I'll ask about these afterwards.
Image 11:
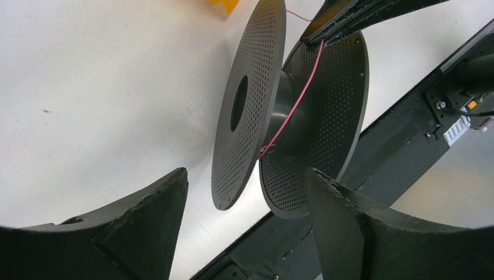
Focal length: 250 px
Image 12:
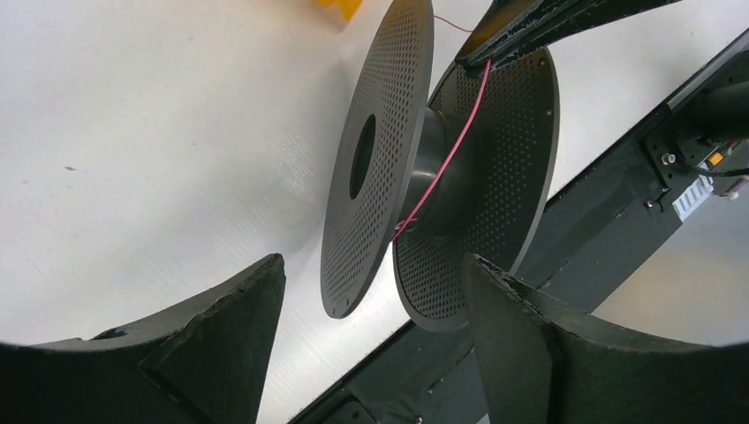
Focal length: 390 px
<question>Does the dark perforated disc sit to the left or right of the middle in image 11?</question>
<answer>right</answer>
